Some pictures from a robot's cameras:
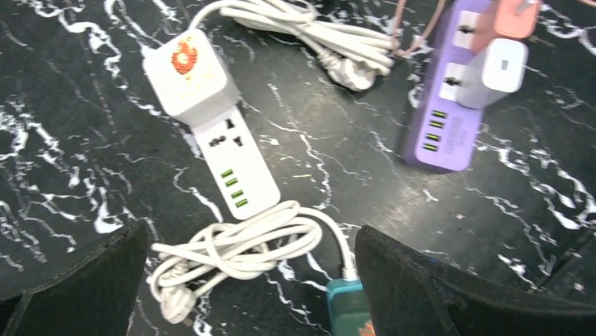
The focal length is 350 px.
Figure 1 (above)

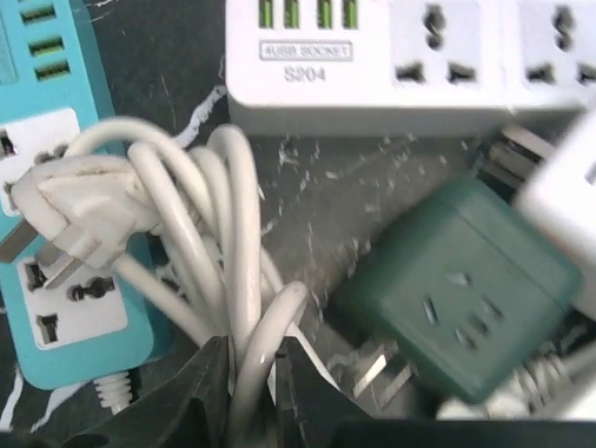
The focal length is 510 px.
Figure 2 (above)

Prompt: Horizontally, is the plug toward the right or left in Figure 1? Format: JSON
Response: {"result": "right"}

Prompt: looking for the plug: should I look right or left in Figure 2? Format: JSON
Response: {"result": "right"}

